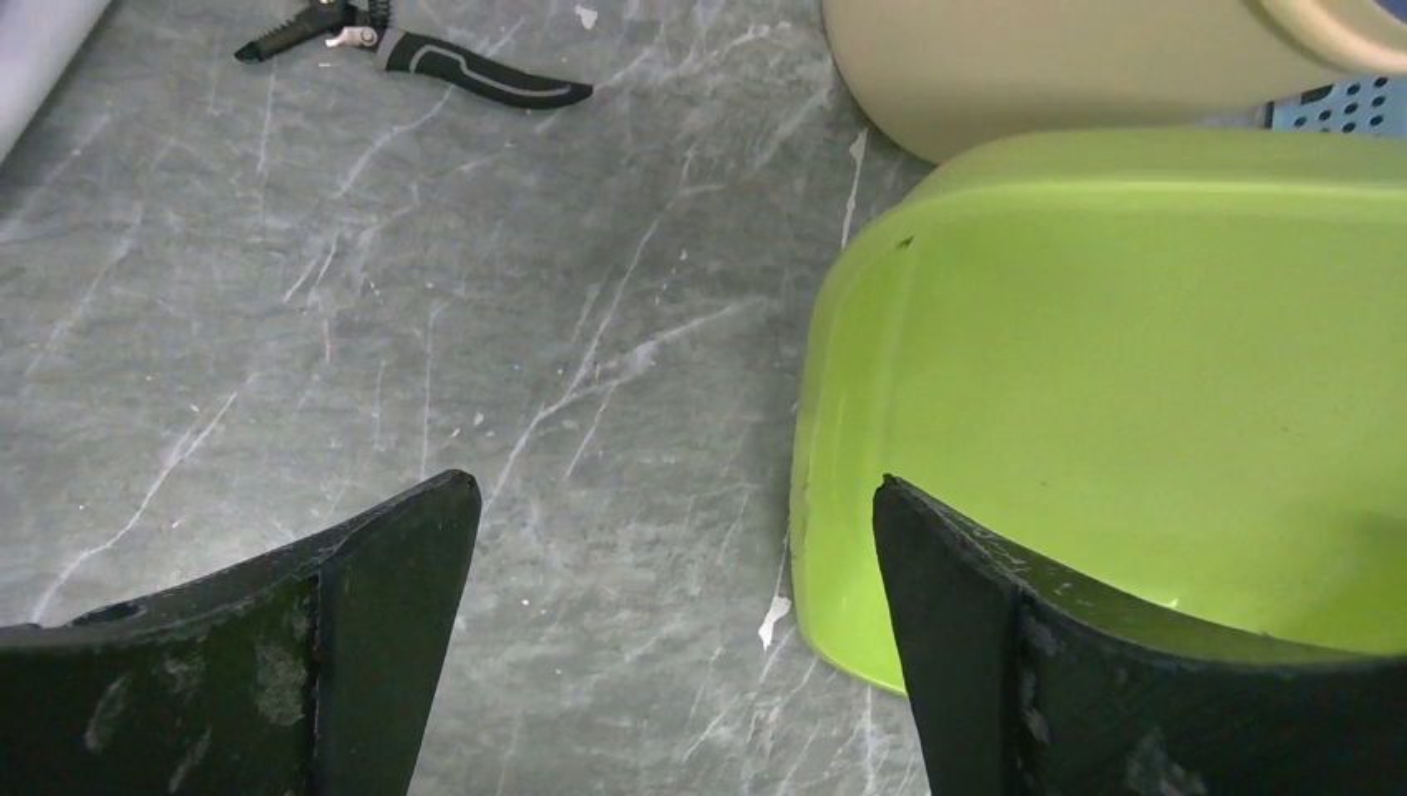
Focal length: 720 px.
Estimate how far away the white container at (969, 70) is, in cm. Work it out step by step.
True size: about 22.8 cm
Edges: (845, 81), (1338, 81)
Apparent size = 1338 - 845 = 493 px
Distance = focal length * true size / apparent size = 720 * 22.8 / 493 = 33.3 cm
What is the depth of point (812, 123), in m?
0.431
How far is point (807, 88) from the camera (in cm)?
42.9
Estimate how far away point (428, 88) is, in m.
0.355
